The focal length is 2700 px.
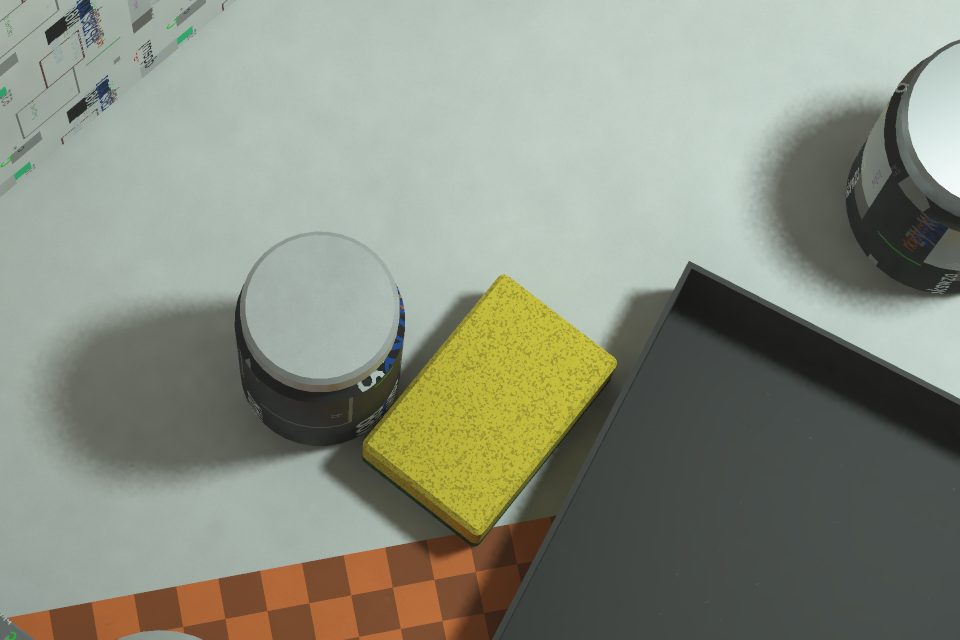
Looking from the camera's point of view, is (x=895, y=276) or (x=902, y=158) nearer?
(x=902, y=158)

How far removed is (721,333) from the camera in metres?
1.107

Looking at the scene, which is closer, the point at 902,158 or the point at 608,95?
the point at 902,158

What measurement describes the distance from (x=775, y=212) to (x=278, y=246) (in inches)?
9.13

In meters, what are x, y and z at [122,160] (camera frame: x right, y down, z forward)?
(-0.148, -0.066, 1.116)

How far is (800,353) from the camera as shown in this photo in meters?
1.105

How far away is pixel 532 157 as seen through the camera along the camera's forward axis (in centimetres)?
112.7

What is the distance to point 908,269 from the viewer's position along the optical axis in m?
1.097

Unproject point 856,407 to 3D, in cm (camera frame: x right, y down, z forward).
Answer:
(15.4, 3.6, 110.2)

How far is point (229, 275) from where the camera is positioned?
1.106 meters

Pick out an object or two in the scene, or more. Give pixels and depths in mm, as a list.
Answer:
- jar (320, 338): 999 mm

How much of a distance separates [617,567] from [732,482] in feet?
0.193

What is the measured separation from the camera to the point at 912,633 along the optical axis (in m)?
1.079

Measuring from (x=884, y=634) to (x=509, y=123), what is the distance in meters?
0.261

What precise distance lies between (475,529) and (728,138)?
0.205 metres

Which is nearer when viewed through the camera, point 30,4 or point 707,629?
point 30,4

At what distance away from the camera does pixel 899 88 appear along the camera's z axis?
1.051 m

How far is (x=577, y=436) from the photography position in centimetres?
109.6
